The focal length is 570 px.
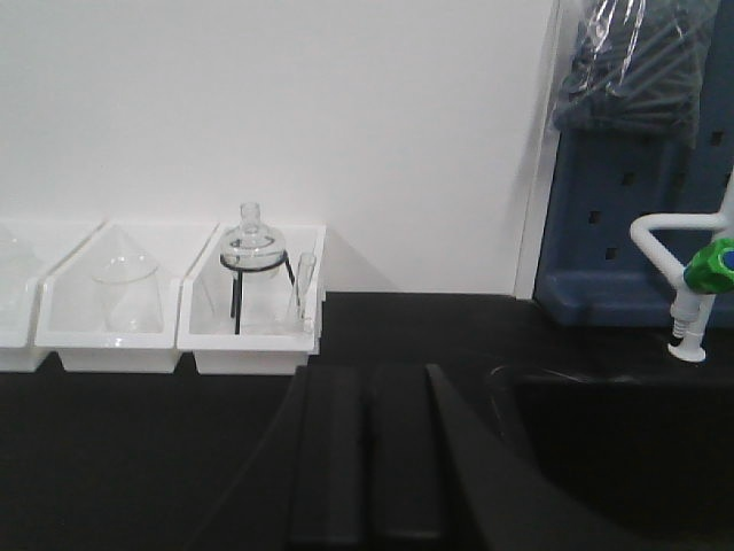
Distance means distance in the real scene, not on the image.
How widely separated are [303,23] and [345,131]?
14.4 cm

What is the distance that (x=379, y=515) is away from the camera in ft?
0.25

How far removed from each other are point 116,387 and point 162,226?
0.26 meters

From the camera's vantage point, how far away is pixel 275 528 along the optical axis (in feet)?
0.23

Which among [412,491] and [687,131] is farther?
[687,131]

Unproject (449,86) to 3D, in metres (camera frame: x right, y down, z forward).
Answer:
(0.110, -0.226, 0.749)

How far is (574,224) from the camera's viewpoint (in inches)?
31.59

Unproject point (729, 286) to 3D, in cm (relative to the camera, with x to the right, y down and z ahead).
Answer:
(30.2, 2.3, 47.5)

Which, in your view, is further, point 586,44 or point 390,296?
point 390,296

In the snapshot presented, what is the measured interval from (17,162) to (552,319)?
77.8cm

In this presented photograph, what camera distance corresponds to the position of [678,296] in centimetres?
54.0

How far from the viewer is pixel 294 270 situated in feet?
2.51

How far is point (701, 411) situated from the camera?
698 mm

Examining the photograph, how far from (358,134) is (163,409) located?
0.42m

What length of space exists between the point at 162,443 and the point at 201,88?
444 mm

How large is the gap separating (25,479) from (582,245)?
725 millimetres

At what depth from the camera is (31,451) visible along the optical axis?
0.57 m

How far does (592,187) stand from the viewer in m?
0.78

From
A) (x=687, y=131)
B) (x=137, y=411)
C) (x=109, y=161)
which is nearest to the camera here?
(x=137, y=411)

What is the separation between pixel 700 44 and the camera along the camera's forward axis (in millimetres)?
655

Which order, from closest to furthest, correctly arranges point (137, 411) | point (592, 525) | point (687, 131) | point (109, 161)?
1. point (592, 525)
2. point (137, 411)
3. point (687, 131)
4. point (109, 161)

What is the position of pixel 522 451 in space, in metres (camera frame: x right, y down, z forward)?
(0.162, 0.200, 0.591)

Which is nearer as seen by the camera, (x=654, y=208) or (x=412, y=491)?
(x=412, y=491)
